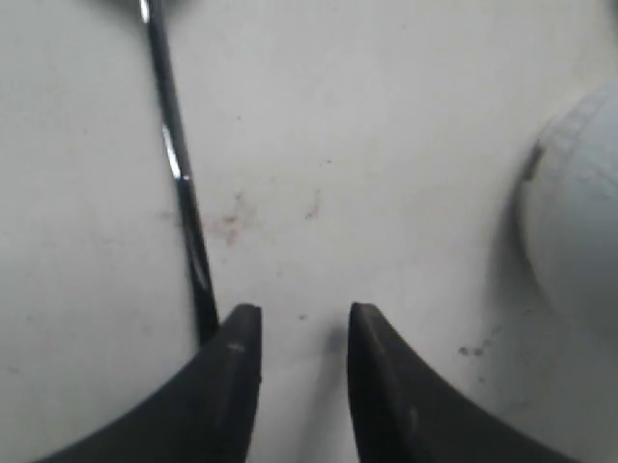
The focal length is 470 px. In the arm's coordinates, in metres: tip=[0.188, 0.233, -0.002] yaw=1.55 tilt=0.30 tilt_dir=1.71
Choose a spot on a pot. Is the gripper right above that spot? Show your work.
Pot: pixel (575, 251)
Spot straight below the gripper: (291, 313)
Offset right in the picture ≈ 0.061 m
Offset up in the picture ≈ 0.025 m
Picture right, in the arm's axes = (cos(yaw), sin(yaw)) = (cos(1.55), sin(1.55)) = (0.021, 1.000)
Picture up, in the arm's axes = (-sin(yaw), cos(yaw)) = (-1.000, 0.021)
Move = offset right · picture right + offset up · picture up = 0.061 · (0.021, 1.000) + 0.025 · (-1.000, 0.021) = (-0.024, 0.062) m
Goal = tip + move = (0.188, 0.233) + (-0.024, 0.062) = (0.164, 0.295) m
Length of the move = √((-0.024)² + 0.062²) = 0.066 m
Lined up (within 0.02 m)? 0.066 ≥ 0.02, so no
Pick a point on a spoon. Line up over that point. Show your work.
Spoon: pixel (179, 164)
Spot straight below the gripper: (291, 313)
Offset right in the picture ≈ -0.028 m
Offset up in the picture ≈ 0.043 m
Picture right, in the arm's axes = (cos(yaw), sin(yaw)) = (cos(1.55), sin(1.55)) = (0.021, 1.000)
Picture up, in the arm's axes = (-sin(yaw), cos(yaw)) = (-1.000, 0.021)
Move = offset right · picture right + offset up · picture up = -0.028 · (0.021, 1.000) + 0.043 · (-1.000, 0.021) = (-0.044, -0.027) m
Goal = tip + move = (0.188, 0.233) + (-0.044, -0.027) = (0.144, 0.206) m
Length of the move = √((-0.044)² + (-0.027)²) = 0.052 m
Already lined up (within 0.02 m)? 0.052 ≥ 0.02, so no
